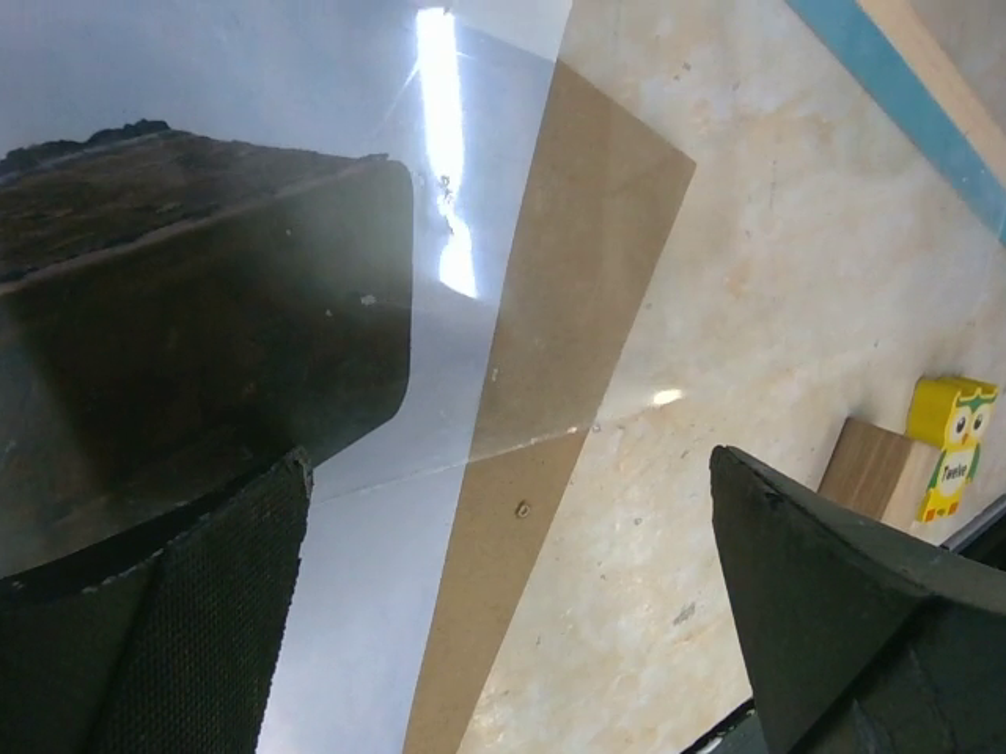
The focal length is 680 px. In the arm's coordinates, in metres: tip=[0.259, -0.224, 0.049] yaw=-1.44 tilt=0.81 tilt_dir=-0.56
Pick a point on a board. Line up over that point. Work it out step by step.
Board: at (525, 519)
Where the gripper would land: (440, 423)
Gap right in the picture ≈ 0.029 m
Gap up in the picture ≈ -0.036 m
Picture right, in the arm's axes = (cos(yaw), sin(yaw)) = (cos(-1.44), sin(-1.44)) = (0.130, -0.991)
Picture up, in the arm's axes = (-sin(yaw), cos(yaw)) = (0.991, 0.130)
Move = gap right * picture right + gap up * picture up = 0.029 * (0.130, -0.991) + (-0.036) * (0.991, 0.130) = (-0.032, -0.033) m
New position = tip + move = (0.259, -0.224) + (-0.032, -0.033) = (0.227, -0.257) m
Distance to move = sqrt((-0.032)^2 + (-0.033)^2) = 0.046 m
Lined up before the move (within 0.02 m)? 0.046 >= 0.02, so no
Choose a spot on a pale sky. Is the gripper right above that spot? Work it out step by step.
Pale sky: at (352, 629)
Where the gripper would land: (440, 423)
Gap right in the picture ≈ -0.026 m
Gap up in the picture ≈ -0.053 m
Picture right, in the arm's axes = (cos(yaw), sin(yaw)) = (cos(-1.44), sin(-1.44)) = (0.130, -0.991)
Picture up, in the arm's axes = (-sin(yaw), cos(yaw)) = (0.991, 0.130)
Move = gap right * picture right + gap up * picture up = -0.026 * (0.130, -0.991) + (-0.053) * (0.991, 0.130) = (-0.056, 0.019) m
New position = tip + move = (0.259, -0.224) + (-0.056, 0.019) = (0.203, -0.205) m
Distance to move = sqrt((-0.056)^2 + 0.019^2) = 0.059 m
Lined up (within 0.02 m)? 0.059 >= 0.02, so no
